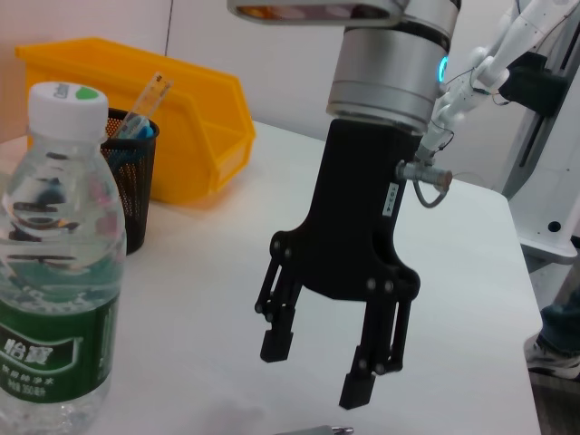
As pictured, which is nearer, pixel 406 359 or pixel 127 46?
pixel 406 359

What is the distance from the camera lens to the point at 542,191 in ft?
6.587

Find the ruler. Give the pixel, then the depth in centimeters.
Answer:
[149, 95], 45.6 centimeters

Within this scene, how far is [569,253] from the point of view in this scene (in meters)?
2.028

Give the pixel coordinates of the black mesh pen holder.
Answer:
(131, 181)

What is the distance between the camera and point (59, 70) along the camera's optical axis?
53.3cm

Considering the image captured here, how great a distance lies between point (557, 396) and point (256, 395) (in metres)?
1.499

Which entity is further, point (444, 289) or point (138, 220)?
point (444, 289)

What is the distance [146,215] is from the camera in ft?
1.571

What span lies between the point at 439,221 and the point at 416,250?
111 mm

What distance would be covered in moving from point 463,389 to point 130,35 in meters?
0.681

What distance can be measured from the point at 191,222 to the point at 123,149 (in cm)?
14.5

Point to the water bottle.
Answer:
(54,272)

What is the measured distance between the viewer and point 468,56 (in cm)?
234.1

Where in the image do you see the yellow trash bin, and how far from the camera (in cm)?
(181, 109), 51.6 cm

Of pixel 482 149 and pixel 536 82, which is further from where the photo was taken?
pixel 482 149

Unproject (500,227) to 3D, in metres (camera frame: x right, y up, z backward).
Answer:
(0.284, -0.009, -0.729)

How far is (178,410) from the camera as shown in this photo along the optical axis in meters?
0.331

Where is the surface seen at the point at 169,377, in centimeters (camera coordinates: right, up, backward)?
(-7.3, -10.0, -35.3)

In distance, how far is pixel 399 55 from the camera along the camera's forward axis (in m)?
0.265

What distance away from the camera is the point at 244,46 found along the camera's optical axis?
3.022 ft
